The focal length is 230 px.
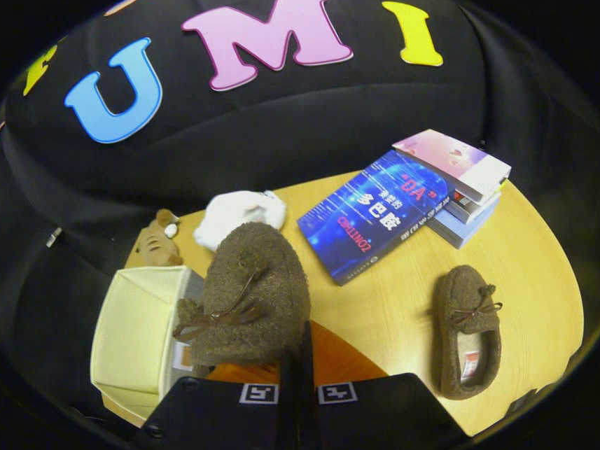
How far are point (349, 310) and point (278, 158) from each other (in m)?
0.487

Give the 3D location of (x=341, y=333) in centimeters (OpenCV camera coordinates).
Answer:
(6.4, 19.0, 31.1)

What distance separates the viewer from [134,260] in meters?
0.632

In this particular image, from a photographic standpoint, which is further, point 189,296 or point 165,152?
point 165,152

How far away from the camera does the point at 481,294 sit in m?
0.226

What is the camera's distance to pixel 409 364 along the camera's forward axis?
23.8cm

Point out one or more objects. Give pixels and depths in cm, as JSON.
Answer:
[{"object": "wooden table", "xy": [390, 306], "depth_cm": 32.0}, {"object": "brown fuzzy slipper", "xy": [254, 296], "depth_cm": 12.6}, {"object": "small brown plush toy", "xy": [159, 240], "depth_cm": 54.5}, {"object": "storage box", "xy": [135, 334], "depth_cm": 30.0}, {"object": "white crumpled cloth", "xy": [241, 215], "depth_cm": 40.4}, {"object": "blue book", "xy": [372, 215], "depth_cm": 38.2}]

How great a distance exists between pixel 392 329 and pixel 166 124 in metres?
0.725

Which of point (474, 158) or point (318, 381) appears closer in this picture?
point (318, 381)

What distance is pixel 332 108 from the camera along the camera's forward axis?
52.4 centimetres

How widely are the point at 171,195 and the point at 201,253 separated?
30.3 centimetres

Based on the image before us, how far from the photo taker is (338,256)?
14.55 inches

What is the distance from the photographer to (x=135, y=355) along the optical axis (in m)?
0.276

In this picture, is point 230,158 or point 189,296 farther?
point 230,158

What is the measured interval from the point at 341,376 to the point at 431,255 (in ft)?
1.206

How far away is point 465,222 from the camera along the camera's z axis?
341mm

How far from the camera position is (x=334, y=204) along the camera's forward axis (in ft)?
1.451

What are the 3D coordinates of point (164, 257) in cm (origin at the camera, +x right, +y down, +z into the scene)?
(-34.3, 9.3, 50.6)
